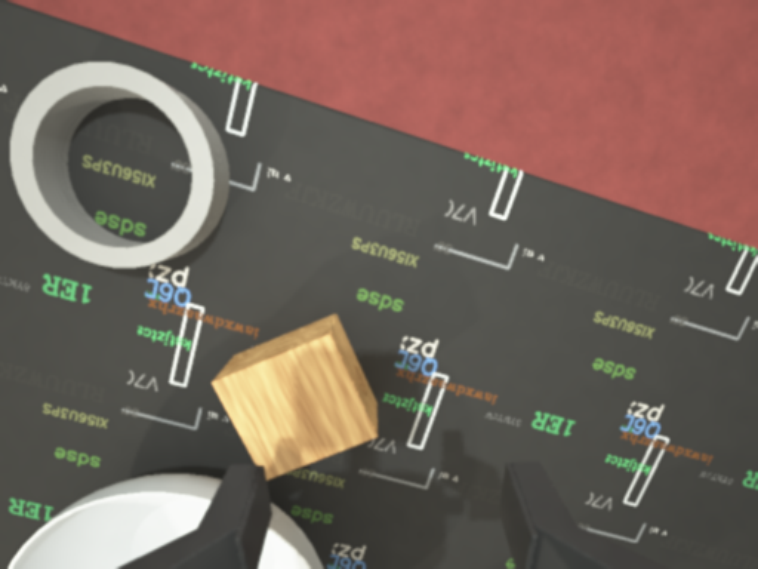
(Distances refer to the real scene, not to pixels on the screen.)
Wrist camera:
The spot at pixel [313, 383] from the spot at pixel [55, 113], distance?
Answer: 181 millimeters
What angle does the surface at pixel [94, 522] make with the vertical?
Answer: 50 degrees
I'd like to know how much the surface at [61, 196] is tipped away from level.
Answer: 90 degrees
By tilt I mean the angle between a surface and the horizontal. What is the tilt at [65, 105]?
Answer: 89 degrees
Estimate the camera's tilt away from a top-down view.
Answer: 12 degrees
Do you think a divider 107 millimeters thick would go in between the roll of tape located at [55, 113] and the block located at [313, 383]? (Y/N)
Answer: N
